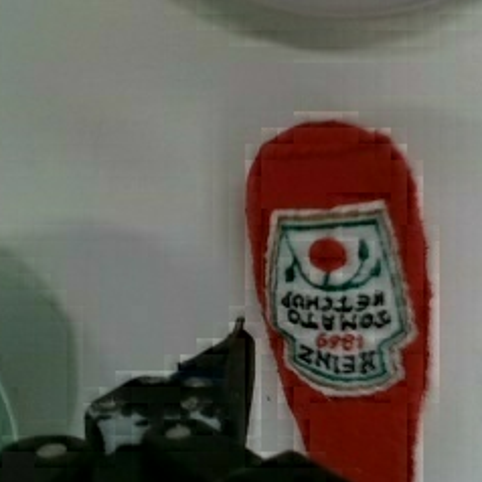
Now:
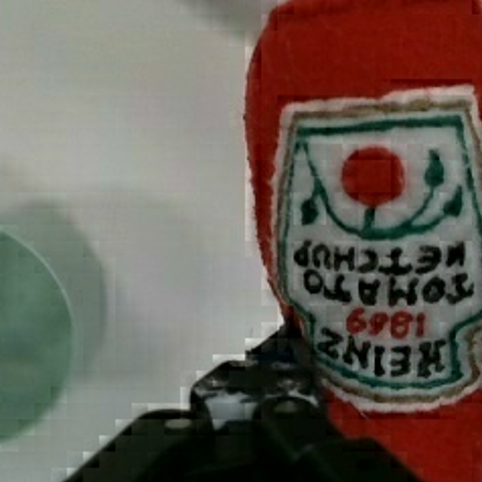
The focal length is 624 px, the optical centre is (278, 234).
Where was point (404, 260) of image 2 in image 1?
moved
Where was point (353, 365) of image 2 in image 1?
moved
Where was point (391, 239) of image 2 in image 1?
moved
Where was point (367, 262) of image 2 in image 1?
moved
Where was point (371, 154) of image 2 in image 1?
moved
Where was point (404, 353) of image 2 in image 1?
moved
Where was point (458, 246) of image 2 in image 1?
moved
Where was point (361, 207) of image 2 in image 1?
moved
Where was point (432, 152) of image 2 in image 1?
moved
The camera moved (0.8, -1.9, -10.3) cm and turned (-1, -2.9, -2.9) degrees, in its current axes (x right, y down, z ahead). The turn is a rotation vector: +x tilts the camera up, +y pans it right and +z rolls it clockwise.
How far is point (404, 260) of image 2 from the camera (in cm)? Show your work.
In image 1: it moved, so can't triangulate
Estimated depth ≈ 12.9 cm
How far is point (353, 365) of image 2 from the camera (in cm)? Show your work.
In image 1: it moved, so can't triangulate
Estimated depth ≈ 13.5 cm
